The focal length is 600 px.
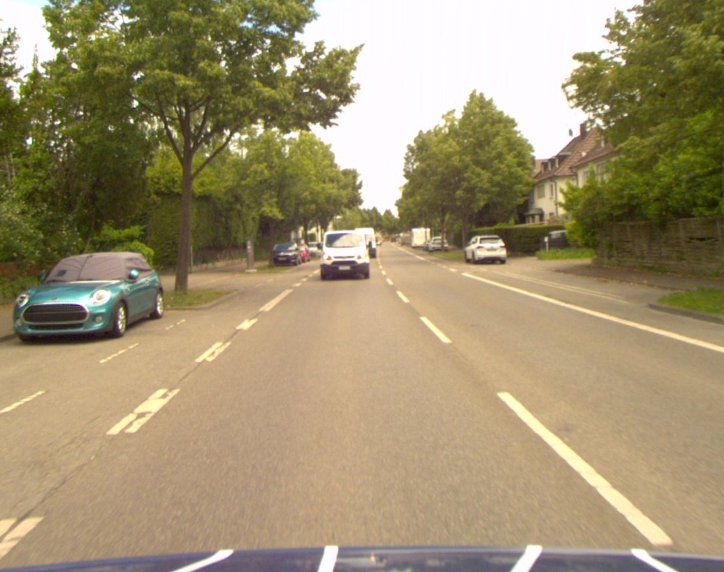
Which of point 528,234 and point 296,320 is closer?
point 296,320

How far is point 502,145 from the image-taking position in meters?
38.1

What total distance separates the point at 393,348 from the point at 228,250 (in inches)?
1184

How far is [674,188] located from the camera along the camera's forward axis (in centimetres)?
1848

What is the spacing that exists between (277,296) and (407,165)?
25.7 metres

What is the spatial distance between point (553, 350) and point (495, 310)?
14.9ft

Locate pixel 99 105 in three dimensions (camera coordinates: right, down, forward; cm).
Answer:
(-659, -453, 1441)

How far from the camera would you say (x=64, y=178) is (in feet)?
55.7

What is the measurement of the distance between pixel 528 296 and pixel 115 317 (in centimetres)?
1060

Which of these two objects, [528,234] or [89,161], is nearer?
[89,161]

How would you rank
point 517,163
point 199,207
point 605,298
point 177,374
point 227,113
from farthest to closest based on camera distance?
1. point 517,163
2. point 199,207
3. point 605,298
4. point 227,113
5. point 177,374

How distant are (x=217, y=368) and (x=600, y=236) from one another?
2159cm

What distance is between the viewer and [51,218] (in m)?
17.8

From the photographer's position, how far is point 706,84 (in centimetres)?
1019

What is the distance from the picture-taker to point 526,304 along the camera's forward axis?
1458cm

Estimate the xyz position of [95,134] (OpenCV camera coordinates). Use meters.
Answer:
(-6.90, -3.89, 14.84)

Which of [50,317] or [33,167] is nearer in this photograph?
[50,317]

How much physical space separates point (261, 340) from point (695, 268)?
47.7 feet

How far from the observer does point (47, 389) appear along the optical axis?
705cm

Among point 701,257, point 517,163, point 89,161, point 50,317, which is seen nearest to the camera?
point 50,317

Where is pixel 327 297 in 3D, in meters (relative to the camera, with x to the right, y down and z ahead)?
(-1.05, 0.29, 17.38)

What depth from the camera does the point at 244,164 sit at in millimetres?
30974

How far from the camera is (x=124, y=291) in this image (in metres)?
10.5
